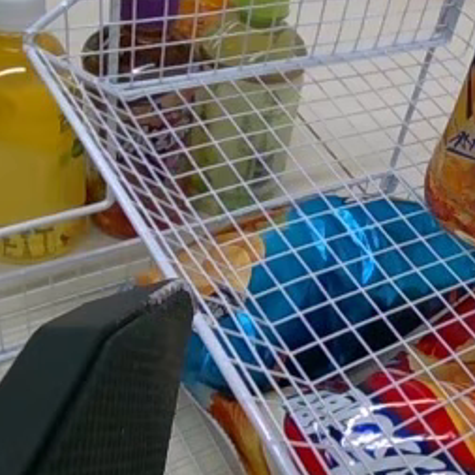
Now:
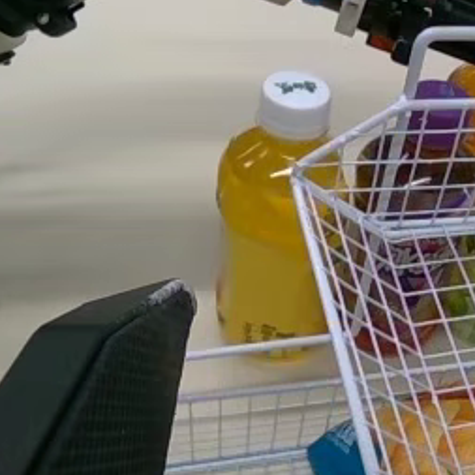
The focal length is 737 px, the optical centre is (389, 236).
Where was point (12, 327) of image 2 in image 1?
out of view
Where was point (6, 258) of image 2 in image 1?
out of view
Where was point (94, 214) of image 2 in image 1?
out of view
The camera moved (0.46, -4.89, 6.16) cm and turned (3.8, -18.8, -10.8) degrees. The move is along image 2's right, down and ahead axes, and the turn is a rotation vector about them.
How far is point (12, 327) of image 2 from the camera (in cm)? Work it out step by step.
In image 1: out of view, so can't triangulate
Estimated depth ≈ 39.0 cm
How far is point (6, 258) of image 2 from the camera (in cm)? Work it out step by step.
In image 1: out of view, so can't triangulate
Estimated depth ≈ 42.0 cm
